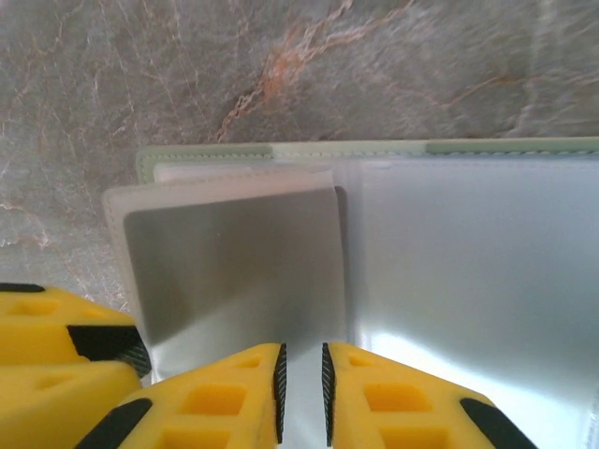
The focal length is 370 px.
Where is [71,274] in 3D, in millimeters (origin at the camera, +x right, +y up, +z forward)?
(-115, -26, 180)

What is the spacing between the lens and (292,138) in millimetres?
107

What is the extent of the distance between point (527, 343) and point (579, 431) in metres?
0.03

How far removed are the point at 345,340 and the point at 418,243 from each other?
0.04 metres

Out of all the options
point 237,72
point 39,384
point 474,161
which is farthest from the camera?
point 237,72

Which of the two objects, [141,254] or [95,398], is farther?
[141,254]

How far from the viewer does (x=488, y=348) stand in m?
0.09

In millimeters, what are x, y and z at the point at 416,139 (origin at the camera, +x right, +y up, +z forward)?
(29, 21, 92)

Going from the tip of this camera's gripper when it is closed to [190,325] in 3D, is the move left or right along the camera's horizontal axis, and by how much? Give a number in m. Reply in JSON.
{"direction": "left", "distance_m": 0.031}

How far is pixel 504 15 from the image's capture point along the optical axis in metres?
0.08

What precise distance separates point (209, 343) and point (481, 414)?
0.227 ft

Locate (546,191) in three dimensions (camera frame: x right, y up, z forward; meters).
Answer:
(0.055, 0.007, 0.082)

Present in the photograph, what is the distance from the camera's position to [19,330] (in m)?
0.08

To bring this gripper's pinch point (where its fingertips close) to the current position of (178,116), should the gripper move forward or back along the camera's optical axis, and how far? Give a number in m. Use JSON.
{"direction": "forward", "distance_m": 0.031}

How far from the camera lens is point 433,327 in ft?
0.32

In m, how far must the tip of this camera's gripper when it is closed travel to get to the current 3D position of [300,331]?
0.01

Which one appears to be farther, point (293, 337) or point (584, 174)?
point (293, 337)

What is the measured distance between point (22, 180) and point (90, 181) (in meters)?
0.05

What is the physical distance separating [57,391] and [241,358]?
0.03 m

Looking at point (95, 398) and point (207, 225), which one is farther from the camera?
point (207, 225)

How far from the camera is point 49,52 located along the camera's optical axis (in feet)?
0.47

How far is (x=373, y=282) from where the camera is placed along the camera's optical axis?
4.05 inches

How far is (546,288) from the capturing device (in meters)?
0.09

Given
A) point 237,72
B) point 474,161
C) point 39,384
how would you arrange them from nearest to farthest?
point 39,384 → point 474,161 → point 237,72

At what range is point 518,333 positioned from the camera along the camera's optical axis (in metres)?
0.09

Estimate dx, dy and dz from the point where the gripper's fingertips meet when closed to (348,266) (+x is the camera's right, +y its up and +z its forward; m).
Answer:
(0.013, 0.022, 0.012)

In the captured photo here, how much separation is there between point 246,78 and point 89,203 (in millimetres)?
98
